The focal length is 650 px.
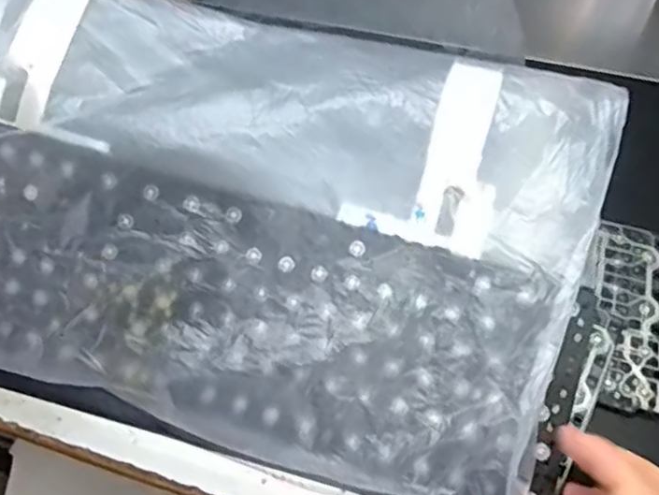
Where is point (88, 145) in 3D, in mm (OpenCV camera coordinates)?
(-134, -57, 358)

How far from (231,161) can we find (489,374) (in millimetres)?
178

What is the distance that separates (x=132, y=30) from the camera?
0.385 m

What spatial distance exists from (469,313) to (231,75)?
189mm

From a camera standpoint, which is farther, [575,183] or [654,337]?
[654,337]

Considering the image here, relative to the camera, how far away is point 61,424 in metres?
0.372

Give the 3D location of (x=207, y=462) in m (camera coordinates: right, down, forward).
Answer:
(-0.066, 0.116, 0.360)

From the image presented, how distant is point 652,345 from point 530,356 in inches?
4.00

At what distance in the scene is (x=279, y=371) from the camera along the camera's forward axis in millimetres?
363

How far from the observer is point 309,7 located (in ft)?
1.761

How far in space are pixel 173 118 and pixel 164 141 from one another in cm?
1.5

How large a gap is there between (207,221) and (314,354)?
0.304 ft

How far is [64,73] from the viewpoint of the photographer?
14.44 inches

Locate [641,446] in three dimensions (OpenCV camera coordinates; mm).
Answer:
(168, 106, 355)

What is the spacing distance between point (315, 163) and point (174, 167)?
0.078 metres

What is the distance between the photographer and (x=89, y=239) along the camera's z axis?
0.364m

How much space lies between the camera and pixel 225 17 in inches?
15.88

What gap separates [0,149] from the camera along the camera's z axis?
1.202 ft

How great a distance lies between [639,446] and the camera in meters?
0.355
